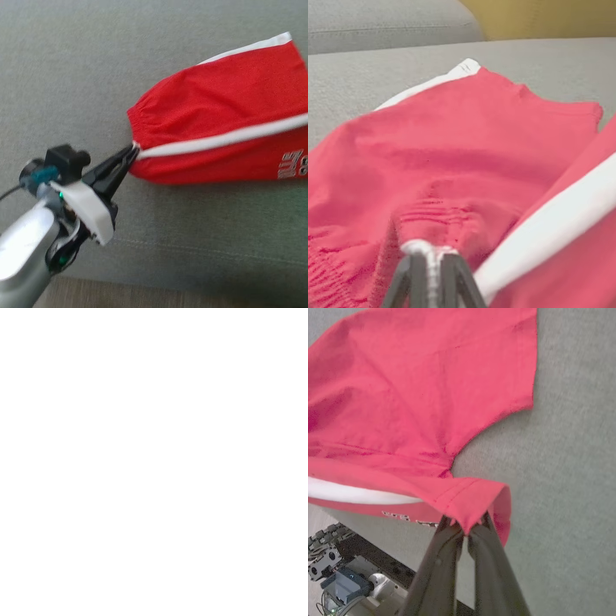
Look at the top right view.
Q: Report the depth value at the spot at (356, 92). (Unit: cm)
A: Roughly 38.1 centimetres.
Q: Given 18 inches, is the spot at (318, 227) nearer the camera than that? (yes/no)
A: Yes.
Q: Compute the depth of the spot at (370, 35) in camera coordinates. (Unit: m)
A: 0.649 metres or so.
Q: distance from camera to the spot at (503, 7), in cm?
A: Close to 80.9 centimetres.
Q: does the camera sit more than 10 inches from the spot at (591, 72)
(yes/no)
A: Yes.
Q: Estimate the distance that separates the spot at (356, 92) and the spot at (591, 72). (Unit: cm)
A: Roughly 28.1 centimetres in a straight line.
